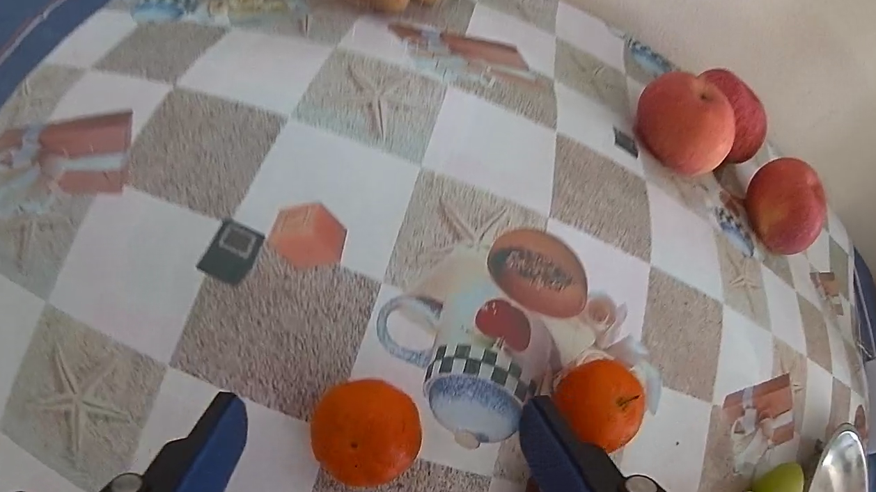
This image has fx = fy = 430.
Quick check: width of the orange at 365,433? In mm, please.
Approx. 36 mm.
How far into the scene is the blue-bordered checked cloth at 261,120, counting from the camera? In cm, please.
Approx. 18 cm.
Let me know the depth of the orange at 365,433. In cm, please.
Approx. 12 cm.
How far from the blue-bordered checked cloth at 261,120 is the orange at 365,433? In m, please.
Approx. 0.15 m.
